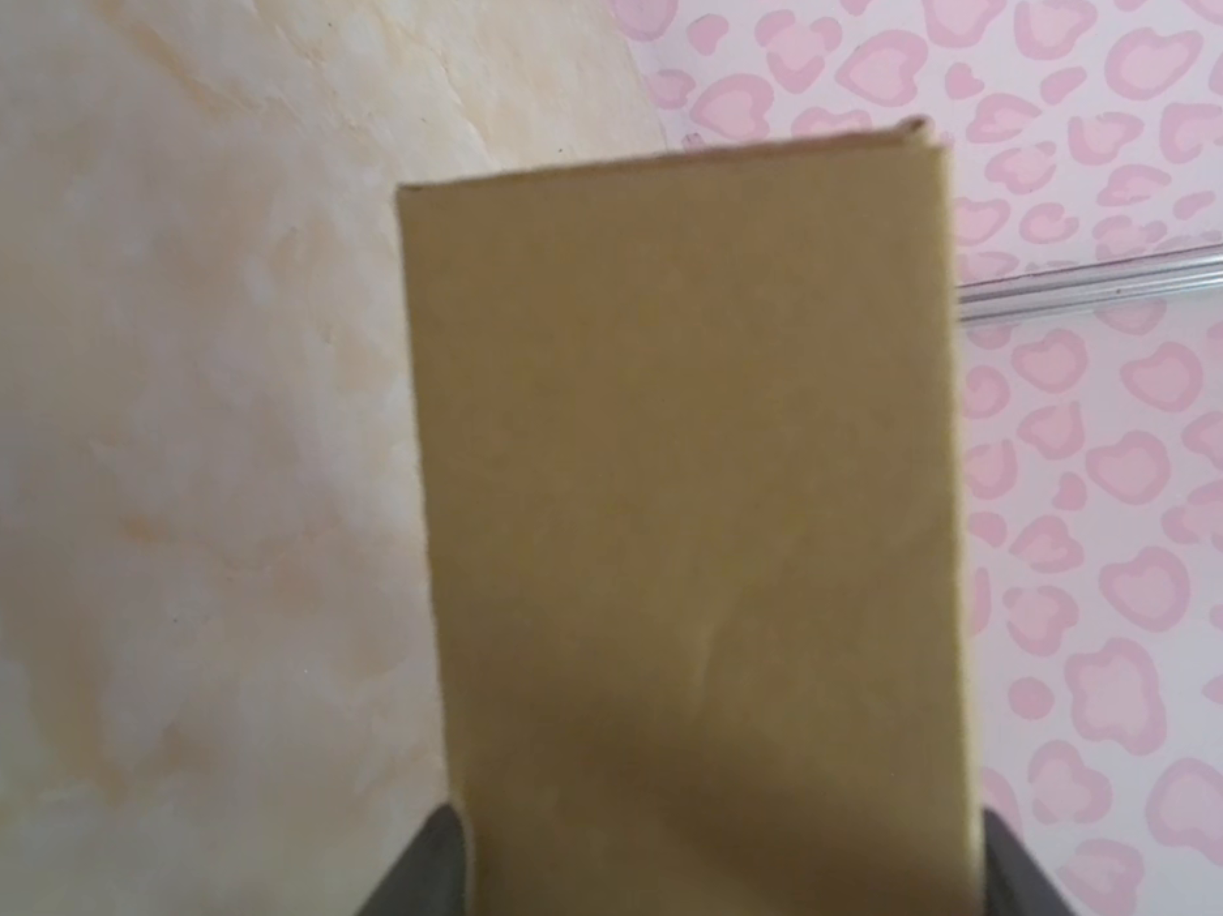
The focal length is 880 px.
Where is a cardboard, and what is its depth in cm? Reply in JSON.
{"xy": [678, 321], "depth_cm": 8.0}
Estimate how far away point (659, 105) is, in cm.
77.6
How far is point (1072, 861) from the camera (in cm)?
70.6
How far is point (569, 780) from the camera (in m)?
0.086
